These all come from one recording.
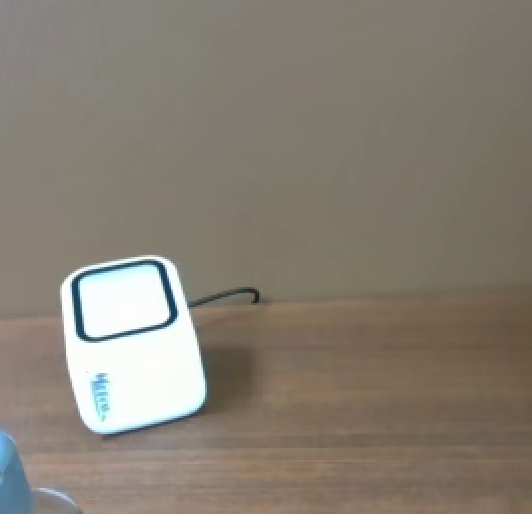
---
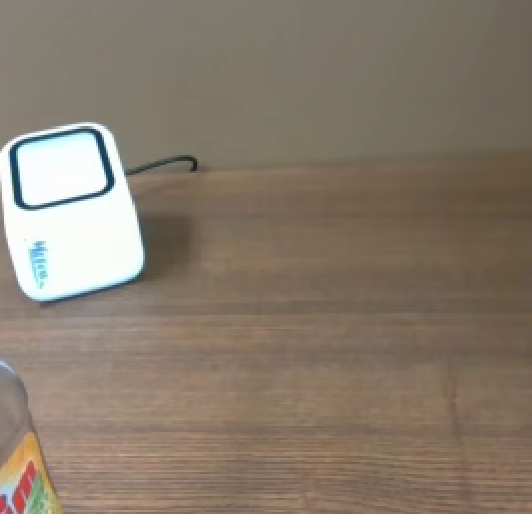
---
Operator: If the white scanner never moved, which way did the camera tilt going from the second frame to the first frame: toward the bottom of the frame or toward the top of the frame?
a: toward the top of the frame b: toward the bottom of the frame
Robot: a
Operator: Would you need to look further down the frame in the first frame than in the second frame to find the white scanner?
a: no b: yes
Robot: b
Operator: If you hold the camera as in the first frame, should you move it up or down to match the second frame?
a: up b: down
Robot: b
